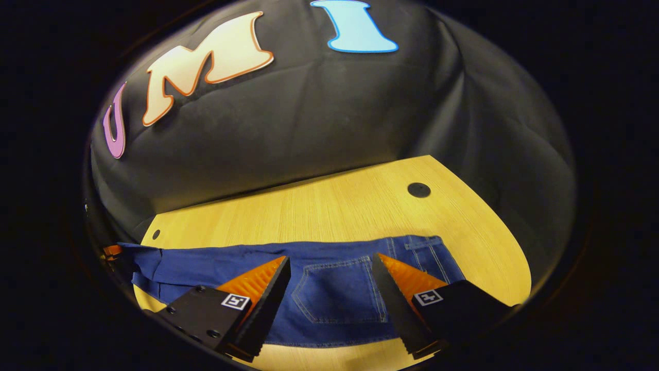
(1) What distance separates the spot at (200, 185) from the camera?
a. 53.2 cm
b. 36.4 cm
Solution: b
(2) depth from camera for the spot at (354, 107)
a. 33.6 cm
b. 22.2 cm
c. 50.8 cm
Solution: a
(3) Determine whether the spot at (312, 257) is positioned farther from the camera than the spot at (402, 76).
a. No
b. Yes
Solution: a
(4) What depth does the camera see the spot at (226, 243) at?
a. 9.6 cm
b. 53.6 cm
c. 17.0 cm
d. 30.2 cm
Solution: d
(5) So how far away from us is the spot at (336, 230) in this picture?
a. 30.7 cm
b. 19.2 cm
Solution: a
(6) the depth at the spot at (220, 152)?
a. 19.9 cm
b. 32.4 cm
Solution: b
